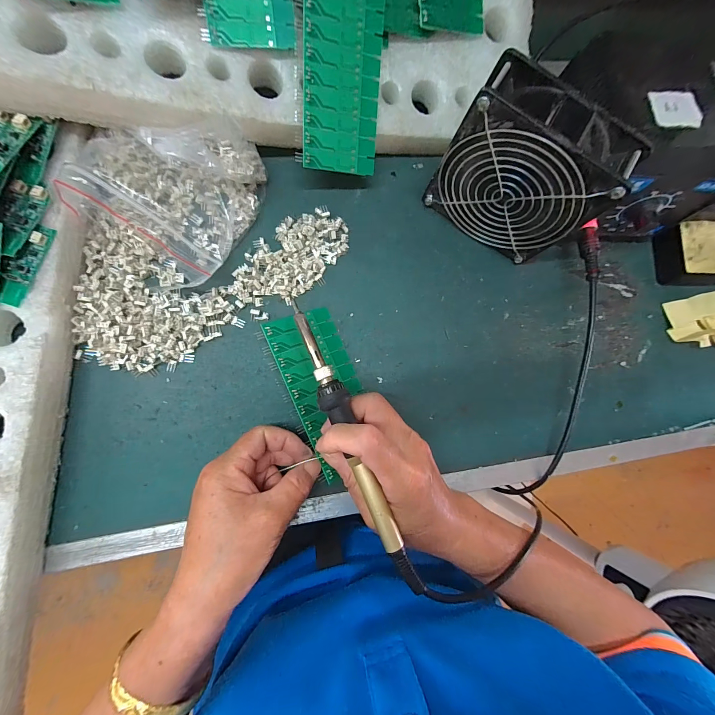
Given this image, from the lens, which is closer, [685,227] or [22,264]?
[22,264]

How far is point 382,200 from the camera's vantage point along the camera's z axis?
0.31 m

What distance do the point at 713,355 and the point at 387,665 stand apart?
0.43 metres

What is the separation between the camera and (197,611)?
177 millimetres

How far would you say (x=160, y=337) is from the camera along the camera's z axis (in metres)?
0.26

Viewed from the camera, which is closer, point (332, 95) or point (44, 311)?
point (44, 311)

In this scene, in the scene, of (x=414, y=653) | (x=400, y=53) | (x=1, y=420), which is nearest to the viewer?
(x=414, y=653)

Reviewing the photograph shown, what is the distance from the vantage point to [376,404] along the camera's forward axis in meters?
0.22

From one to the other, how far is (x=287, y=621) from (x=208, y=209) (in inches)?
13.75

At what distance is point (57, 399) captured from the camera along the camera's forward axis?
24.3 centimetres

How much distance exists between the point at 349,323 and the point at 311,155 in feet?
0.47

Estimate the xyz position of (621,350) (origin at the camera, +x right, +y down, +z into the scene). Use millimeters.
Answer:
(269, -7, 323)

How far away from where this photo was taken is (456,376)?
299 millimetres

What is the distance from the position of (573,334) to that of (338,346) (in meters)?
0.23

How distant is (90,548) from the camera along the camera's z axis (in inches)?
9.74

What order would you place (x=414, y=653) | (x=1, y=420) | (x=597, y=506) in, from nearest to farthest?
(x=414, y=653)
(x=1, y=420)
(x=597, y=506)

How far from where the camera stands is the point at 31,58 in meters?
0.20

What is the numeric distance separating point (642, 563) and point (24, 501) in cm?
86.2

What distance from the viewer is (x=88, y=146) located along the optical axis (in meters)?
0.25

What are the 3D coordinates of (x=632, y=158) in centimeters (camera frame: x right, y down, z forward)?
(18.4, -13.3, 21.3)

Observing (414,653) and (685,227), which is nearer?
(414,653)

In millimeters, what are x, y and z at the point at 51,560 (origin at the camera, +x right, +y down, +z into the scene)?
(-234, 155, 243)

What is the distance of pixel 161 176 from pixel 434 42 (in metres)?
0.26
